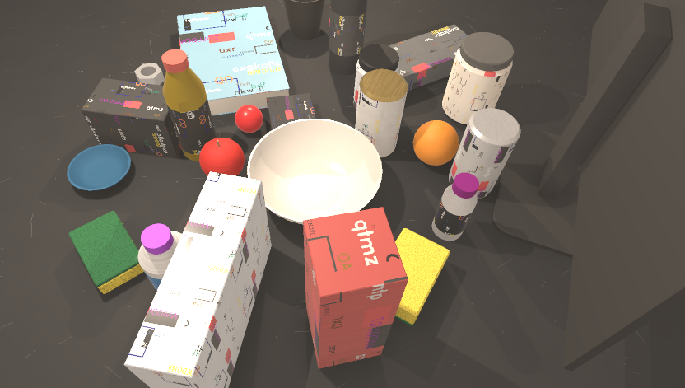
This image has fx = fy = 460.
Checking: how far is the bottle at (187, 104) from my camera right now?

approx. 601 mm

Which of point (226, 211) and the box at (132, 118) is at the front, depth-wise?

point (226, 211)

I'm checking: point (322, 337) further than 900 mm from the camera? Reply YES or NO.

NO

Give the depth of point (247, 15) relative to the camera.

approx. 856 mm

